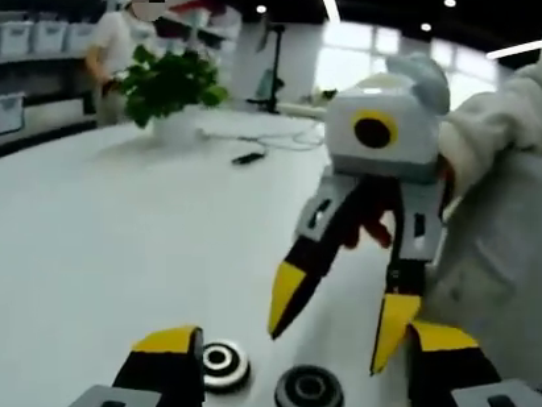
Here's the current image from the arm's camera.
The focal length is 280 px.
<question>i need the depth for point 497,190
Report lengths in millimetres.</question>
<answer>Roughly 215 millimetres</answer>
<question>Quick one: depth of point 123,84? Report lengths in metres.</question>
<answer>Roughly 0.668 metres</answer>
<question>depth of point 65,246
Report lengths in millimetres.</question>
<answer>Roughly 285 millimetres</answer>
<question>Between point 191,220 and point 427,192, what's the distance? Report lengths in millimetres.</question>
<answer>Roughly 313 millimetres</answer>
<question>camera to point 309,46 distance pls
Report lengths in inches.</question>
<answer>Roughly 162.9 inches</answer>
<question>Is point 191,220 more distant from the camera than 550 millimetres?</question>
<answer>No</answer>
